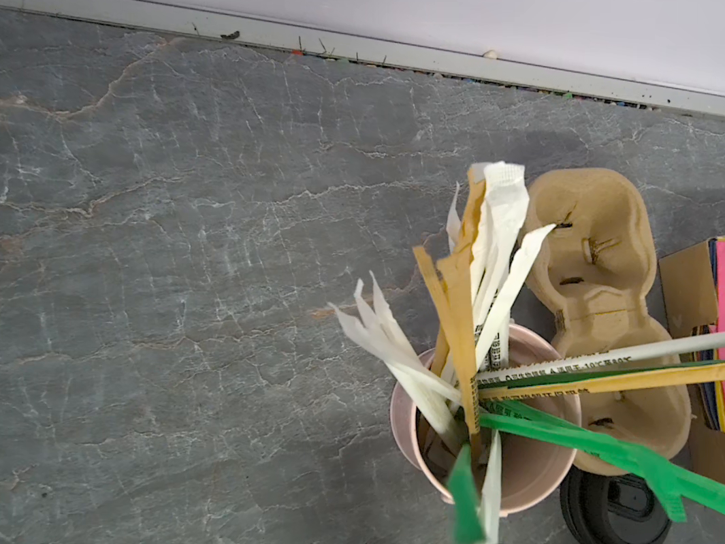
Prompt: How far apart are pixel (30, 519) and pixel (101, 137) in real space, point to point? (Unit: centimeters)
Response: 23.3 centimeters.

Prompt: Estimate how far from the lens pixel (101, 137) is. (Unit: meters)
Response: 0.373 meters.

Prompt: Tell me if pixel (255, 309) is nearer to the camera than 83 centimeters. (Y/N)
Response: Y.

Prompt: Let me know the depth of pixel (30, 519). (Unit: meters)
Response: 0.313 meters.

